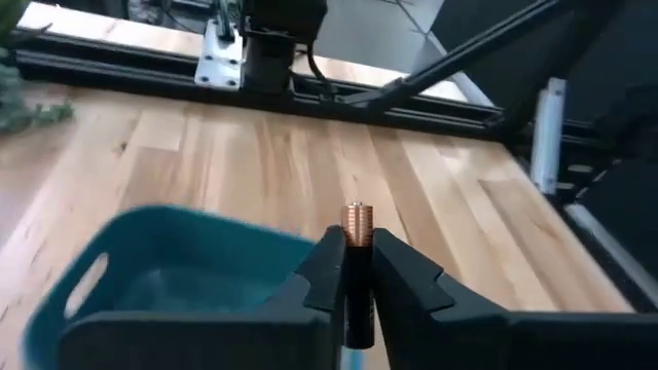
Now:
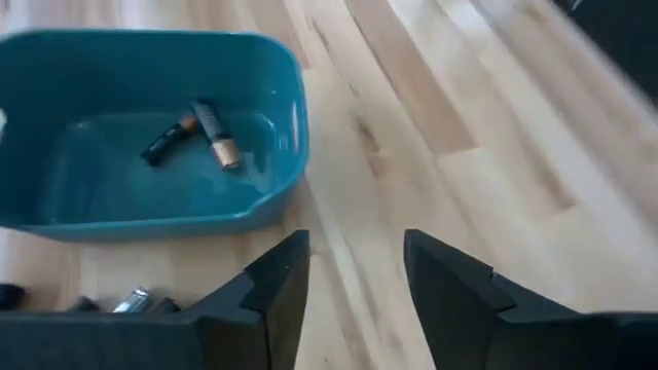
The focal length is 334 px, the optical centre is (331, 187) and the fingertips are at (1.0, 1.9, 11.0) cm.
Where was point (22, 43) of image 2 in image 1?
[148, 214]
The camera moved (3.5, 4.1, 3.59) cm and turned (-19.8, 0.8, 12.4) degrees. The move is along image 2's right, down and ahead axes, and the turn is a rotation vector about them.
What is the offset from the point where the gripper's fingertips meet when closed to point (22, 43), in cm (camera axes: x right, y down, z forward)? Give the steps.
Same point in image 1: (148, 214)
Lens distortion: small
Without the rotation = (148, 214) rotated by (19.8, -0.8, -12.4) degrees = (137, 138)
Shift in x = 137 - 22 = 115 px
Pixels from centre = 137 - 331 = -194 px
Depth = (focal length * move right - pixels from centre * move ahead) / shift = (334 * 3.5 - (-194) * 3.59) / 115 = (1169 - (-696.46)) / 115 = 1865.46 / 115 = 16.2 cm
Right of the camera: about -15.2 cm
Down from the camera: about -7.1 cm
Offset = (right, down, depth) - fingertips = (-15.2, -7.1, 16.2) - (1.0, 1.9, 11.0) = (-16.2, -9.0, 5.2) cm
Would the fingertips close on that exact spot? no
